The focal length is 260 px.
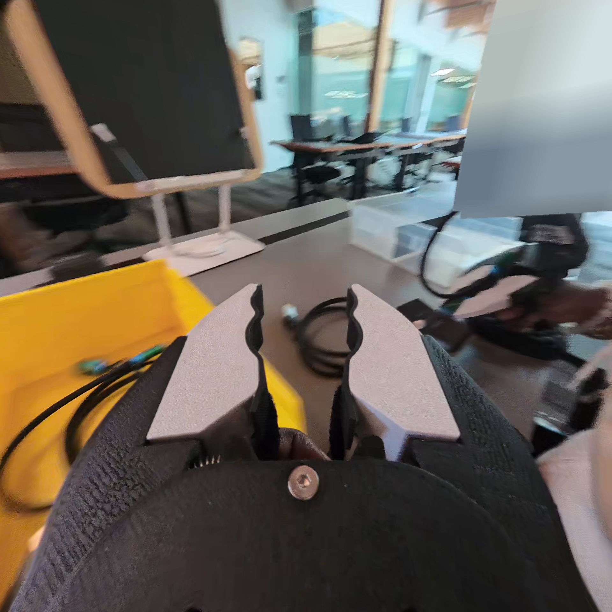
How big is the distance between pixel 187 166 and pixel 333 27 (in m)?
6.001

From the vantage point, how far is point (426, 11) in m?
4.860

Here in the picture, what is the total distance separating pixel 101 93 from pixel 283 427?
0.516 meters

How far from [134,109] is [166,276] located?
0.933ft

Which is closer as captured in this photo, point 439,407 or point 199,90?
point 439,407

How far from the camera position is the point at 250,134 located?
0.542m

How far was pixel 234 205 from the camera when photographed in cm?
342.0

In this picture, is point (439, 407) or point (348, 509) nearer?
point (348, 509)

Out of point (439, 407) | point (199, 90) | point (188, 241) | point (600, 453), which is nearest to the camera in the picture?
point (439, 407)

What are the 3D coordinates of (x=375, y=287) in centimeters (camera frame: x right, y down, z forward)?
(13.1, -3.6, 48.9)

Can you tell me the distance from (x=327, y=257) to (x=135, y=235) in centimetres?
259.9

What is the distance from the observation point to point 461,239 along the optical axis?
16.93 inches

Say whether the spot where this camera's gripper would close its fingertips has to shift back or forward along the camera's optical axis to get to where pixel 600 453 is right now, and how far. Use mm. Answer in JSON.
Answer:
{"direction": "forward", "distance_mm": 70}

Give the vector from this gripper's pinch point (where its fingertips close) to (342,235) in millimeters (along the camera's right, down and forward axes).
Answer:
(100, -185, 560)

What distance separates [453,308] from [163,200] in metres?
4.056

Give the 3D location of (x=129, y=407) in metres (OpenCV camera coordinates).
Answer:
(-0.047, 0.027, 0.068)

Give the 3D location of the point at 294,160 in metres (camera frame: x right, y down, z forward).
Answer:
(-0.122, -1.564, 2.766)

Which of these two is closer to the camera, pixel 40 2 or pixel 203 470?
pixel 203 470

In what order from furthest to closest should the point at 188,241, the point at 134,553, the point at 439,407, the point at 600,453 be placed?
the point at 188,241
the point at 600,453
the point at 439,407
the point at 134,553

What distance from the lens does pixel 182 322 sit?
0.354 m

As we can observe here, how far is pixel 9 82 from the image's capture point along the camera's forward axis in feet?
10.382

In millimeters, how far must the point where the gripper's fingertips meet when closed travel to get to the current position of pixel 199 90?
525

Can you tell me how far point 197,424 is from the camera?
0.064 metres

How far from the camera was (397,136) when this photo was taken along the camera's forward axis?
153.96 inches

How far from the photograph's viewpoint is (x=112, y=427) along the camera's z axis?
0.063 m

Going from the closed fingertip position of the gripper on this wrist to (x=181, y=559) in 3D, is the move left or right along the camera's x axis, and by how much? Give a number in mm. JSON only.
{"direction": "left", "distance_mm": 19}

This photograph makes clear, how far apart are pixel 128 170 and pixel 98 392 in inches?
13.31
